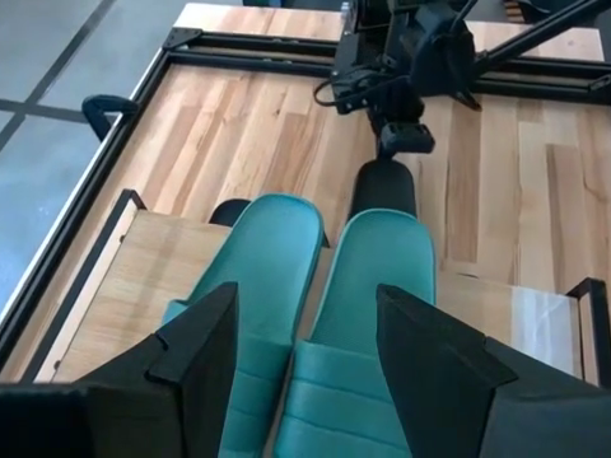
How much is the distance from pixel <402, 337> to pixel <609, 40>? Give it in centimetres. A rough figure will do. 84 centimeters
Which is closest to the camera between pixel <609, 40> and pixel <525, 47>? pixel <525, 47>
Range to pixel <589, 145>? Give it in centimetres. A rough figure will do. 61 centimeters
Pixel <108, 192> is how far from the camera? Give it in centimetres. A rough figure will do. 62 centimeters
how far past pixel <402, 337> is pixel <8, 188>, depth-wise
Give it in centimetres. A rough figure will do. 170 centimeters
